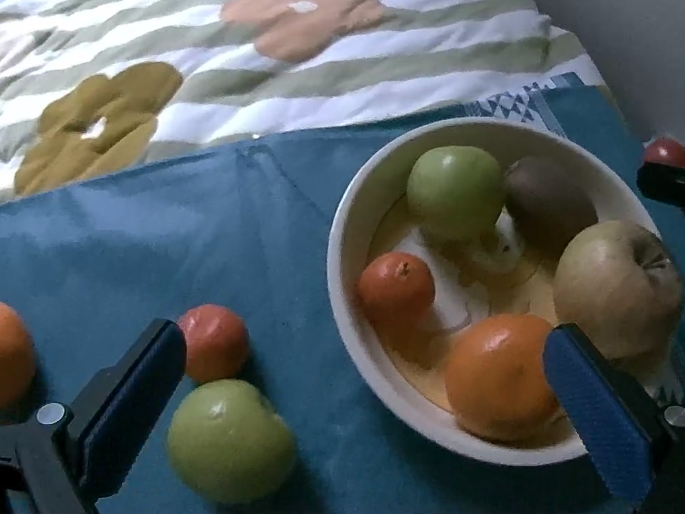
Q1. If the camera had to dodge the green apple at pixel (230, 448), which way should it dodge, left or right?
A1. right

Q2. If a flashlight at the green apple were aimed straight at the small red tomato at pixel (398, 282), which way across the photo would its beam point, right or left?
A2. right

Q3. A horizontal line sweeps up the photo from the bottom edge. Which of the green apple or the small red tomato at pixel (398, 282) does it touch first?
A3. the green apple

